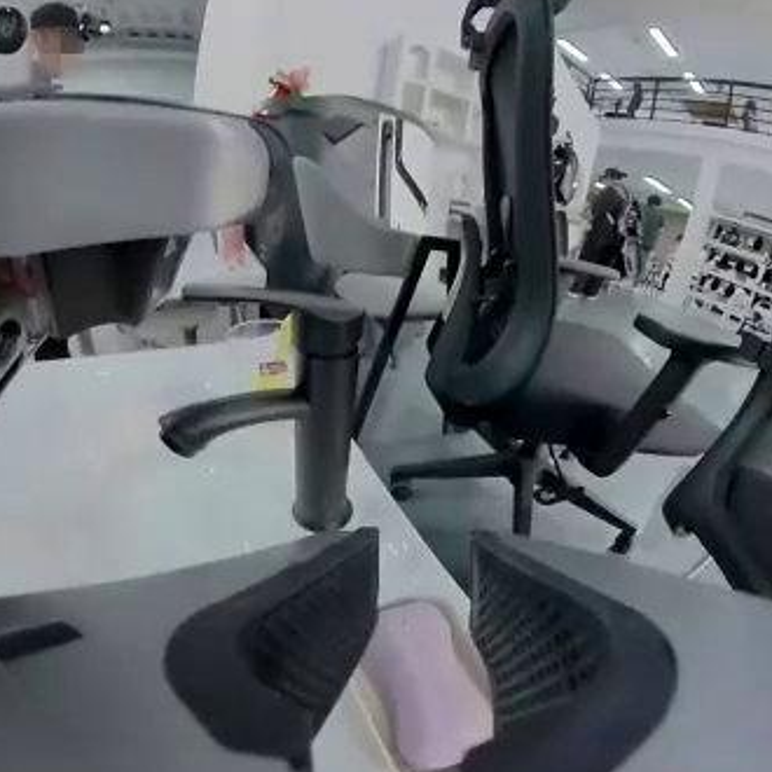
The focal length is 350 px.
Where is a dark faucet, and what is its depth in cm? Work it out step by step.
Position in the image: (331, 326)
Endpoints: (196, 403), (352, 414)
Apparent size = √((352 - 196)² + (414 - 403)²) = 156 px
True size ≈ 9.3 cm
Distance = focal length × true size / apparent size = 350 × 9.3 / 156 = 20.9 cm
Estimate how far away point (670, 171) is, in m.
3.934
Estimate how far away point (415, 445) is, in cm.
104.6
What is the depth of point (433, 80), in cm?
216.7
